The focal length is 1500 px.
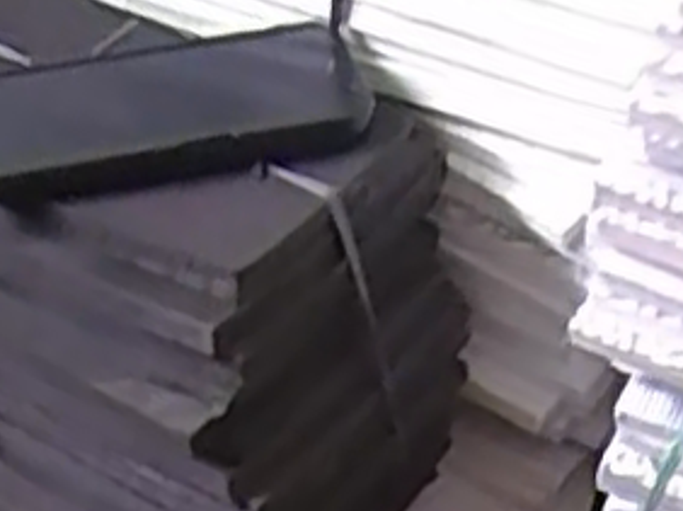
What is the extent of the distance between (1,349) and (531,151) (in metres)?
0.230

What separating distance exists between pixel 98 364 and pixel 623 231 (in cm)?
20.6

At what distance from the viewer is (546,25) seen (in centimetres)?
58.0

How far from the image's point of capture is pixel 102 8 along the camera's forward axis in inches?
26.94

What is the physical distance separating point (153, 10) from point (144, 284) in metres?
0.168

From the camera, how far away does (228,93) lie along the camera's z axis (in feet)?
2.243

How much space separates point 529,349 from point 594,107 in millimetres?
139

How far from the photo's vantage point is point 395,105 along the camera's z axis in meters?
0.629

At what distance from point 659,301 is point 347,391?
14.2 cm

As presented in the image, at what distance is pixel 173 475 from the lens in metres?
0.585

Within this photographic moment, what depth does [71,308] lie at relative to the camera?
0.567 metres

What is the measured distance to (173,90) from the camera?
0.693 m

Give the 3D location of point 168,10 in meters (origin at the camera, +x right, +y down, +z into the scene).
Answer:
(-0.075, -0.106, 0.664)

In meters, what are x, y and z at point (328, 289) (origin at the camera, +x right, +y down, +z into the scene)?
(-0.005, 0.013, 0.584)

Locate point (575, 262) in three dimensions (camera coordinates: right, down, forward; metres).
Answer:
(0.097, 0.003, 0.623)

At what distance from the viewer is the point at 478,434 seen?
727mm

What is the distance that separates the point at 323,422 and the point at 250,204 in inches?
3.52

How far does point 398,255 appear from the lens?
61.8 cm
